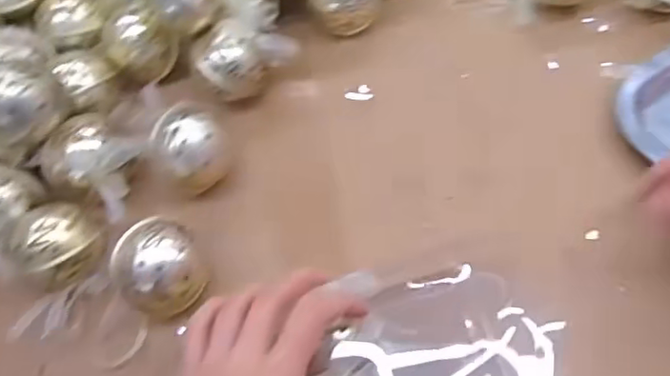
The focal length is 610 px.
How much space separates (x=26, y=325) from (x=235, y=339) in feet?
0.52

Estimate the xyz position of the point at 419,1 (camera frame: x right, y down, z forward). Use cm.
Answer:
(7.1, -15.6, 50.0)

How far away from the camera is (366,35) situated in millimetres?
490

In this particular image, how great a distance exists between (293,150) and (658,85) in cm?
26.8

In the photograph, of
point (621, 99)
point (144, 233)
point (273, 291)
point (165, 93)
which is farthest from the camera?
point (165, 93)

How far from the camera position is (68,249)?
0.39m

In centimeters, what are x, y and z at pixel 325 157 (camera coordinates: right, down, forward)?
(-0.7, -2.2, 44.4)

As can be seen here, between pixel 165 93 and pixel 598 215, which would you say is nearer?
pixel 598 215

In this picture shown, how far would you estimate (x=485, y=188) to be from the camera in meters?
0.43

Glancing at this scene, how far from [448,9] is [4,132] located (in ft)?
1.12

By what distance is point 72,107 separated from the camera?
1.413 ft

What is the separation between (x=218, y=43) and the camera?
43.6cm

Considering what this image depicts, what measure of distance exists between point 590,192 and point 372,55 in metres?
0.20

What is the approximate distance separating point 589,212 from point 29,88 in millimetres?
379

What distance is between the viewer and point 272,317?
1.038 ft

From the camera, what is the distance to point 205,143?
40.4 centimetres

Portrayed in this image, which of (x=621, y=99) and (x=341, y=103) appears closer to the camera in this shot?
(x=621, y=99)

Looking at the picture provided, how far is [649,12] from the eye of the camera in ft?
1.51

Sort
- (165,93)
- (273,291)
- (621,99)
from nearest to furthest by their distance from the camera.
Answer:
(273,291), (621,99), (165,93)

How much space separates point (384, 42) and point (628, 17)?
0.19m

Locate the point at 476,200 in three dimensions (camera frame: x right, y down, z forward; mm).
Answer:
(100, 9, 427)

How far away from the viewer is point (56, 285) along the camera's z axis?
389 mm
